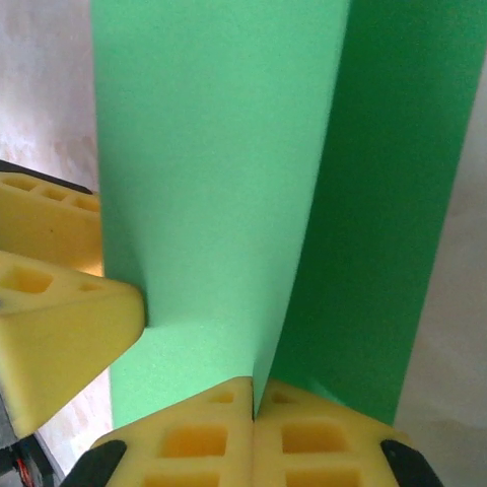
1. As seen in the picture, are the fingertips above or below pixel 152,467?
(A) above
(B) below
(A)
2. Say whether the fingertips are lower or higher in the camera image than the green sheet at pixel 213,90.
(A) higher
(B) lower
(B)
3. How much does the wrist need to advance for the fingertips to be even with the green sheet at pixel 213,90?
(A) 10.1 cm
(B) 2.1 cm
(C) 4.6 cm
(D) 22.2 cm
(B)
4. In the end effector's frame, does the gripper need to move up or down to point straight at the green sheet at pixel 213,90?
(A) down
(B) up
(B)
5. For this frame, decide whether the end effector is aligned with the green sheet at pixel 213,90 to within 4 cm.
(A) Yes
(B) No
(B)
